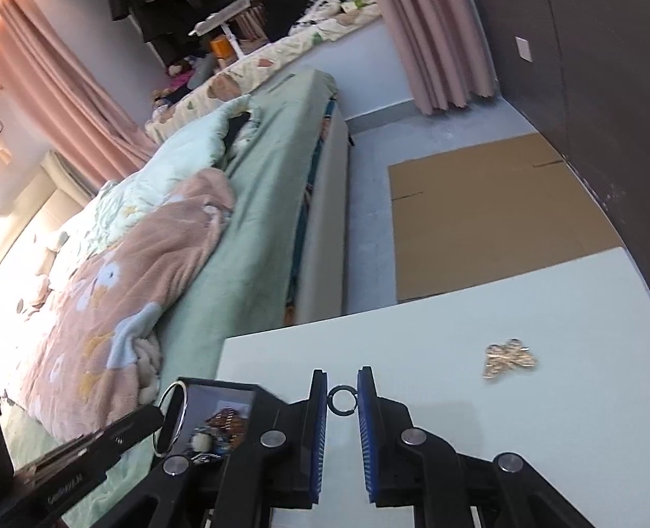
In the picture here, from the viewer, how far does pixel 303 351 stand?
0.305 m

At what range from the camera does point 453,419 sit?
200 mm

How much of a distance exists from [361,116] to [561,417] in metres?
1.677

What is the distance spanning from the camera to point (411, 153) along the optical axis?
51.01 inches

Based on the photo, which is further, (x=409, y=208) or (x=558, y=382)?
(x=409, y=208)

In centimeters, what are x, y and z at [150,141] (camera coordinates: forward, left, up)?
(172.3, 111.4, 80.7)

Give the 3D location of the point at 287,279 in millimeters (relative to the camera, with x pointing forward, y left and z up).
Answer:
(566, 67, -26)

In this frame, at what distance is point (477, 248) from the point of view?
0.829 metres

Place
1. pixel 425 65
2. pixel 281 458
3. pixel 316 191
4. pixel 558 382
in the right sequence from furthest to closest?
pixel 425 65, pixel 316 191, pixel 558 382, pixel 281 458

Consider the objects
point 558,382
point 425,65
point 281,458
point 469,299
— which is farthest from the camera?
point 425,65

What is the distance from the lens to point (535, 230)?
2.518ft

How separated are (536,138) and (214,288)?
4.187 ft

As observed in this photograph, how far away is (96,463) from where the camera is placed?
11.0 cm

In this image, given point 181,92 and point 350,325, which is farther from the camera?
point 181,92

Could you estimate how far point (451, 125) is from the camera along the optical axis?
132.4cm

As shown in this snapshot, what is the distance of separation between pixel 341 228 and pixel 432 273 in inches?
11.62

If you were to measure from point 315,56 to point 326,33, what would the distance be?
140 mm

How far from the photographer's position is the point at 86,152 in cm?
164.6

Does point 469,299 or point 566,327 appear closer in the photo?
point 566,327

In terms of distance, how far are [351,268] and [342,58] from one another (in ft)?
3.599

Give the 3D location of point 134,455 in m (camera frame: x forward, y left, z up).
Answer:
(0.313, 0.260, -0.245)

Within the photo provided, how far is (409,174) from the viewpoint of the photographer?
119.9cm

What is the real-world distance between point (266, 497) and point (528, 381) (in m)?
0.212
